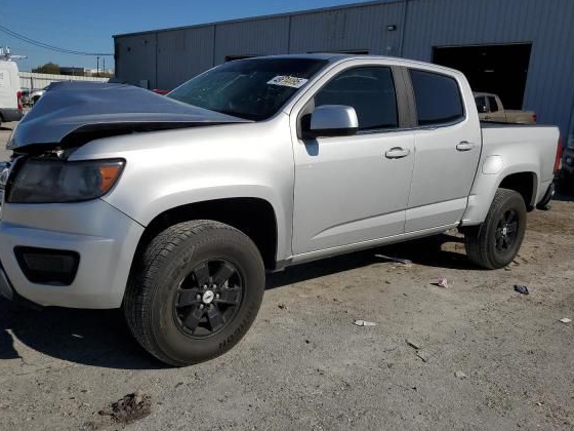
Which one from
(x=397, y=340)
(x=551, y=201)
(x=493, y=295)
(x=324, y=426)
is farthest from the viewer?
(x=551, y=201)

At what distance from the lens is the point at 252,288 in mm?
3137

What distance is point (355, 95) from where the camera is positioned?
3.83m

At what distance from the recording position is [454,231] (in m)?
6.64

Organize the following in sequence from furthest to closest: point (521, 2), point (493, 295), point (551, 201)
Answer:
point (521, 2), point (551, 201), point (493, 295)

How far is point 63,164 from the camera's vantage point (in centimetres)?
255

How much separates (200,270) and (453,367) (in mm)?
1649

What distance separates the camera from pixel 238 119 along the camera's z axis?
3.21 meters

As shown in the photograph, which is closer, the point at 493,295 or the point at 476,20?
the point at 493,295

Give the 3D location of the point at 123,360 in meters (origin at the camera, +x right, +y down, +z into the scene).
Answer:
(-0.95, 0.84, 3.05)

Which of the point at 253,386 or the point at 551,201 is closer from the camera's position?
the point at 253,386

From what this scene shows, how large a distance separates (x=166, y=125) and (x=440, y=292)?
9.19 feet

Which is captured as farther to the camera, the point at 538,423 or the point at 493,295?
the point at 493,295

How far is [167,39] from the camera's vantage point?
32.5 m

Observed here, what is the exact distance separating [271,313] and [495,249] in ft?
8.11

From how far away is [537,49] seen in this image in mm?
15888

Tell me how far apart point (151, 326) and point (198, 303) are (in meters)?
0.32

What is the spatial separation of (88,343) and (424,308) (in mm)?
2484

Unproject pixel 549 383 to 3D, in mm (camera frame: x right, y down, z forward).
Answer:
(1538, 981, 3128)

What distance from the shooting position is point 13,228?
8.53 ft

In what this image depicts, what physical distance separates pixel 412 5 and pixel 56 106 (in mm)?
18084

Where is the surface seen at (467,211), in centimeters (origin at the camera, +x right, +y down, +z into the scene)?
(160, -3, 472)

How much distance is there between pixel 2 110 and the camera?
17.9m
